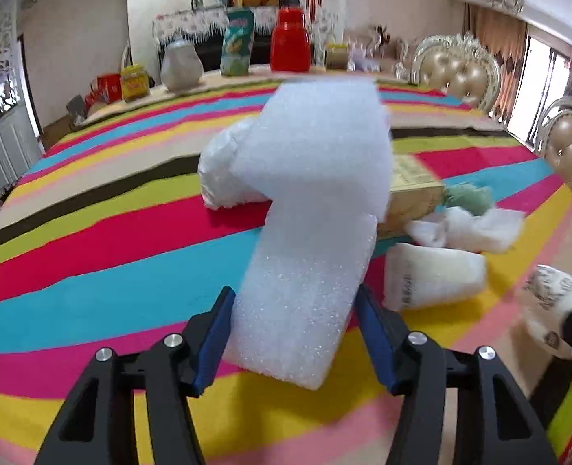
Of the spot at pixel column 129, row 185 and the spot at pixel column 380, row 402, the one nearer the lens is the spot at pixel column 380, row 402.
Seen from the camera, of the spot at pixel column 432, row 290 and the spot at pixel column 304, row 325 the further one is the spot at pixel column 432, row 290.
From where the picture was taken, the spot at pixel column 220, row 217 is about 212 millimeters away.
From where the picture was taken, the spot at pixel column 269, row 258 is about 117 millimeters away.
